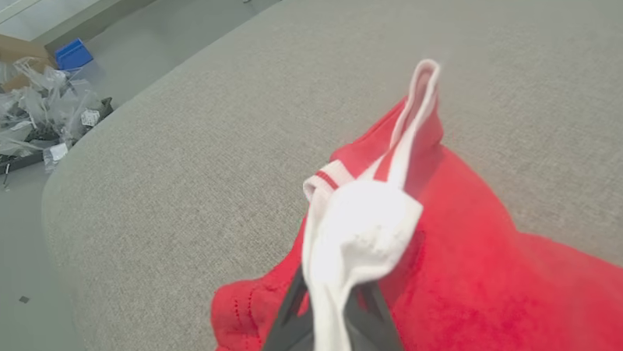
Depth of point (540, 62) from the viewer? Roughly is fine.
10 inches.
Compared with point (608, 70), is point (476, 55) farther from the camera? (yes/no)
Yes.
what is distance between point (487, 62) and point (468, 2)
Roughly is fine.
5 inches.
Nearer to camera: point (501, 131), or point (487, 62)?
Point (501, 131).
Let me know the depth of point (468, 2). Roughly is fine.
15 inches.
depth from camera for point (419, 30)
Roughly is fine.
14 inches.
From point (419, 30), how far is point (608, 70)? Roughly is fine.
7 inches.
